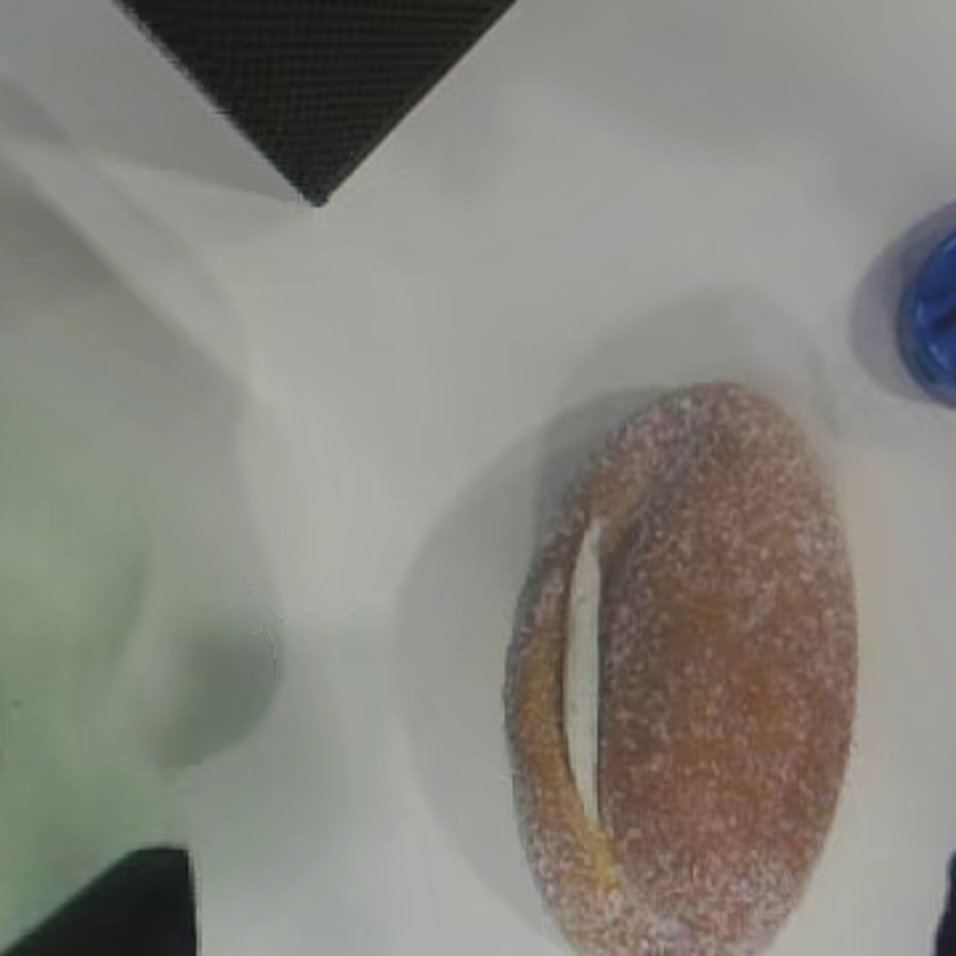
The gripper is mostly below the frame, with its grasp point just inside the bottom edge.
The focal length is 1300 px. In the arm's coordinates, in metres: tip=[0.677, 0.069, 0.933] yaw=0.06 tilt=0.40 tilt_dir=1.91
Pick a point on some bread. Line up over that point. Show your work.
Bread: pixel (675, 848)
Where the gripper would land: (626, 793)
Error right in the picture ≈ 0.008 m
Error up in the picture ≈ -0.010 m
Picture right, in the arm's axes = (cos(yaw), sin(yaw)) = (cos(0.06), sin(0.06)) = (0.998, 0.060)
Picture up, in the arm's axes = (-sin(yaw), cos(yaw)) = (-0.060, 0.998)
Move = error right * picture right + error up * picture up = 0.008 * (0.998, 0.060) + (-0.010) * (-0.060, 0.998) = (0.009, -0.010) m
New position = tip + move = (0.677, 0.069) + (0.009, -0.010) = (0.686, 0.059) m
Length of the move = sqrt(0.009^2 + (-0.010)^2) = 0.013 m
Lined up before moving (within 0.02 m)? 0.013 < 0.02, so yes
